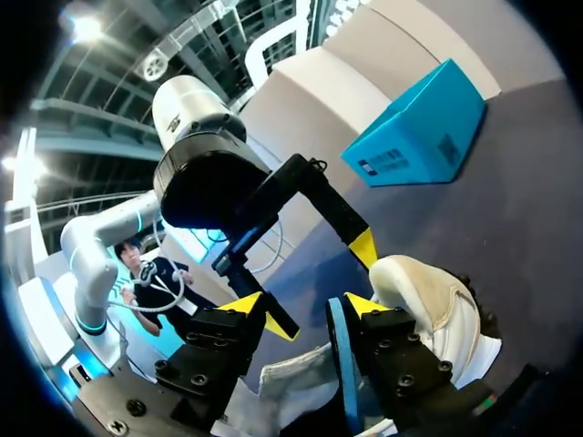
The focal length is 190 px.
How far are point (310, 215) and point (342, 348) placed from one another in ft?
6.274

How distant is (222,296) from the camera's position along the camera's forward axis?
2.079 m

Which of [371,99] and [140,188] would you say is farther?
[140,188]

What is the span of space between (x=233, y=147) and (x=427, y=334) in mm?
156

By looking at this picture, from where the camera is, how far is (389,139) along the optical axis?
0.302m

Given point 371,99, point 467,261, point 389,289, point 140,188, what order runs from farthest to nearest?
point 140,188, point 371,99, point 467,261, point 389,289

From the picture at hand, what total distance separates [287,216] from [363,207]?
4.809ft

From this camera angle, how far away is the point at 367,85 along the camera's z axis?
151.6 cm

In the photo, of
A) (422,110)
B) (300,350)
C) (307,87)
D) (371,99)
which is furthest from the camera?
(371,99)

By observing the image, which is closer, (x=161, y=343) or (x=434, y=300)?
(x=434, y=300)

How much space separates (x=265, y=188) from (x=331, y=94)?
169.2cm

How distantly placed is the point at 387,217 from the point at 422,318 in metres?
0.331

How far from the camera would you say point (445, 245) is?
0.189 metres

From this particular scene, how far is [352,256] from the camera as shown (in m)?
0.384

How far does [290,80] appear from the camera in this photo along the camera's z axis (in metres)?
1.327

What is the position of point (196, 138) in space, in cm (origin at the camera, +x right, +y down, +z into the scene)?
(-6.6, -5.3, 9.6)

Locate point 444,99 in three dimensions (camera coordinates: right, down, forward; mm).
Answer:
(254, -225, 219)

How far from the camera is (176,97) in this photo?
6.15 inches

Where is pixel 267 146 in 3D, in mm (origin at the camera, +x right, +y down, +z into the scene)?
(-362, -767, 1756)

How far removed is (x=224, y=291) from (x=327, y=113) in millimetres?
2202

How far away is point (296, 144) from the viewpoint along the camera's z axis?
1.674 meters

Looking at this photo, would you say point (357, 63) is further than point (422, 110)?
Yes

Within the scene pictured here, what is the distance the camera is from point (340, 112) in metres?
1.395
